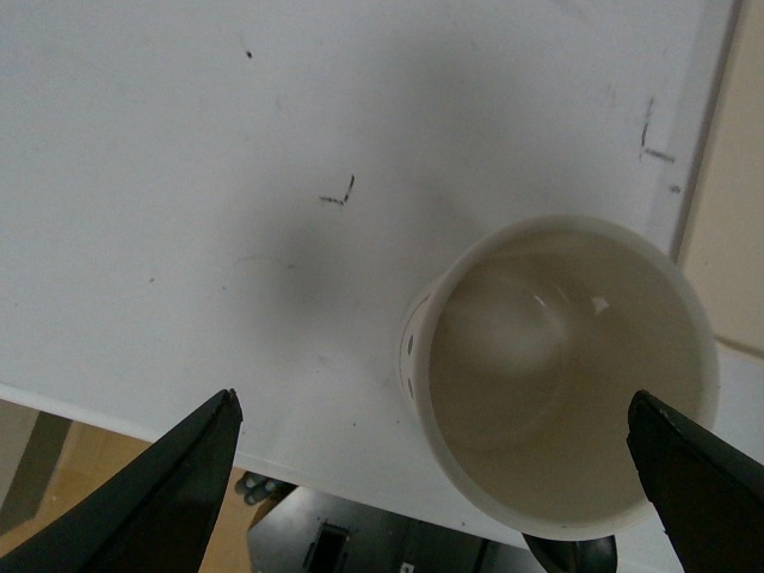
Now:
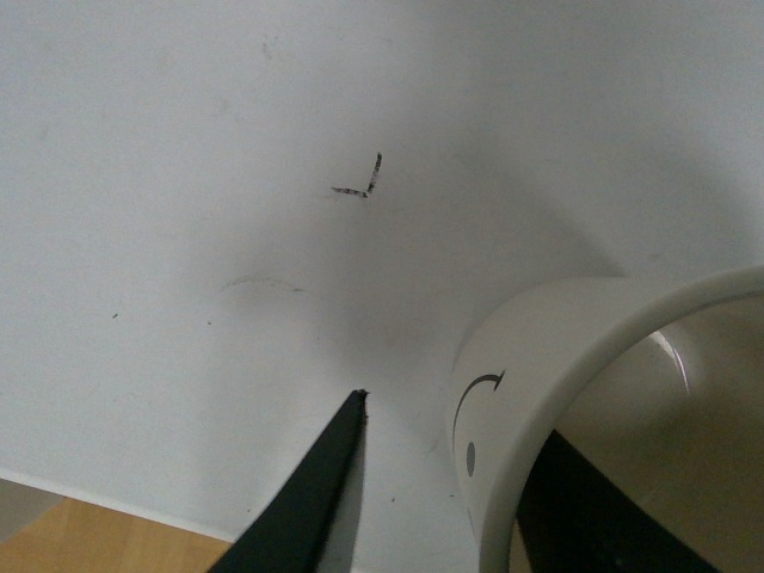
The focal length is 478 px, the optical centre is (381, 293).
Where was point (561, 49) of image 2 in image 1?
[478, 117]
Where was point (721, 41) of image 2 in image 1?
[581, 120]
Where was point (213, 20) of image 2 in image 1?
[241, 80]
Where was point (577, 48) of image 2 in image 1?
[489, 117]
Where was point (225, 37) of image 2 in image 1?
[248, 91]
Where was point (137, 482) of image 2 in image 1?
[158, 406]
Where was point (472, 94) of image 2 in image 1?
[418, 141]
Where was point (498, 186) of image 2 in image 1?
[434, 203]
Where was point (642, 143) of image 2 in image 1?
[532, 181]
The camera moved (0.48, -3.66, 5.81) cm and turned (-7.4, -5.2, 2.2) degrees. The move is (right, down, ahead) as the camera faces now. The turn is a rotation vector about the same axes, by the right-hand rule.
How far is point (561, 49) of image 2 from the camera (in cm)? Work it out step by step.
Same point in image 1: (478, 117)
Lens distortion: small
Corrected for the turn = (478, 117) rotated by (7.4, 5.2, -2.2) degrees = (523, 33)
Parallax in x = 523 - 561 = -38 px
Pixels from centre = 523 - 381 = 142 px
Depth = (focal length · move right - pixels from centre · move ahead) / parallax = (478 · 0.48 - 142 · 5.81) / (-38) = (229.44 - 825.02) / (-38) = -595.58 / (-38) = 15.7 cm
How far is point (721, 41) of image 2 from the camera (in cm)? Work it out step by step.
Same point in image 1: (581, 120)
Lens distortion: small
Corrected for the turn = (581, 120) rotated by (7.4, 5.2, -2.2) degrees = (640, 27)
Parallax in x = 640 - 721 = -81 px
Pixels from centre = 640 - 381 = 259 px
Depth = (focal length · move right - pixels from centre · move ahead) / parallax = (478 · 0.48 - 259 · 5.81) / (-81) = (229.44 - 1504.79) / (-81) = -1275.35 / (-81) = 15.7 cm
